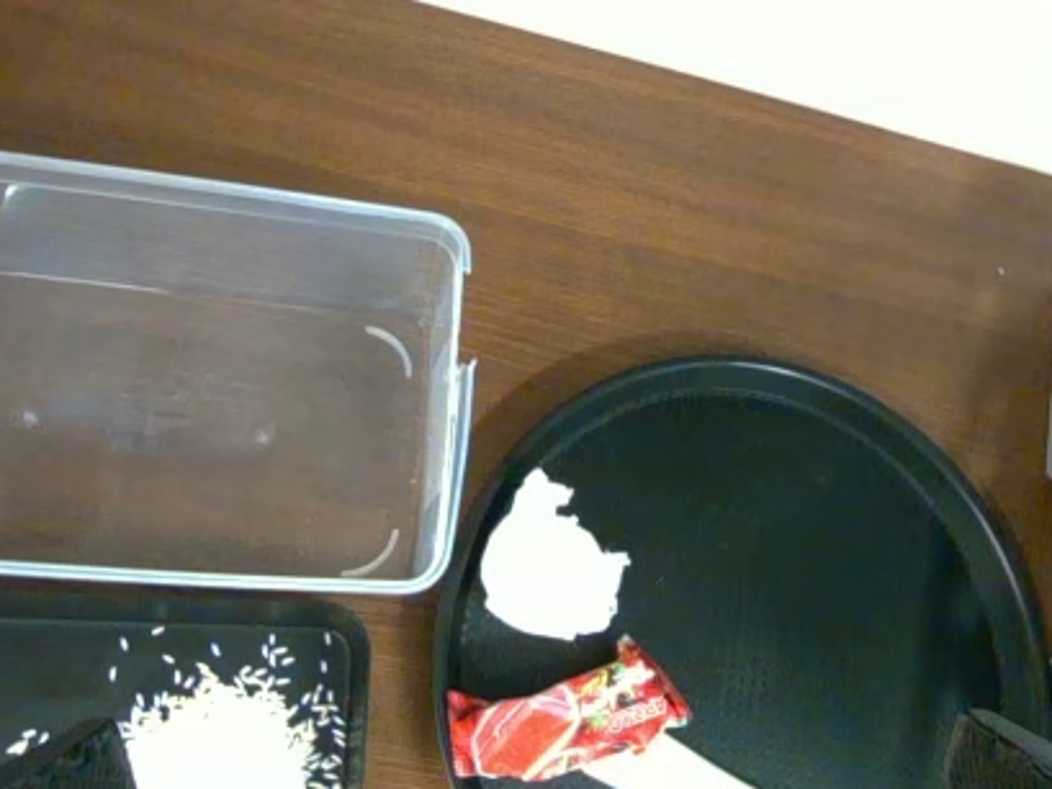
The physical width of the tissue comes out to 83 millimetres.
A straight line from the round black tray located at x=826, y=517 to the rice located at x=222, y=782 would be 370 millimetres long.
